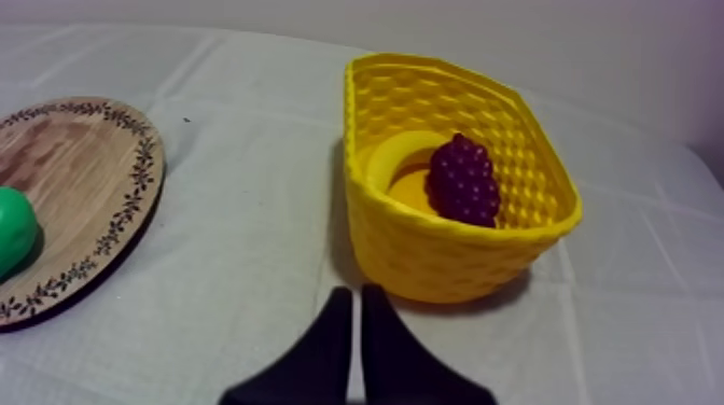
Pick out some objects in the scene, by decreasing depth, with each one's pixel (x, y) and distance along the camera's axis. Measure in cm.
yellow banana: [395, 153]; 38.8 cm
purple grape bunch: [461, 184]; 37.0 cm
round wooden plate: [89, 169]; 33.6 cm
yellow plastic basket: [414, 254]; 26.0 cm

